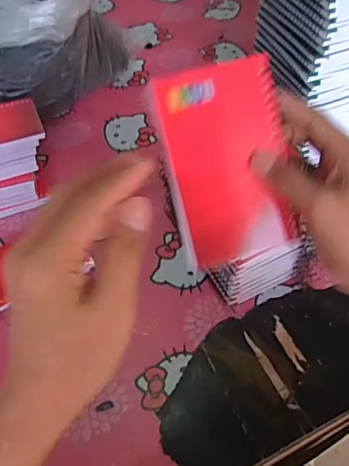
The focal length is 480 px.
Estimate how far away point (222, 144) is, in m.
0.329
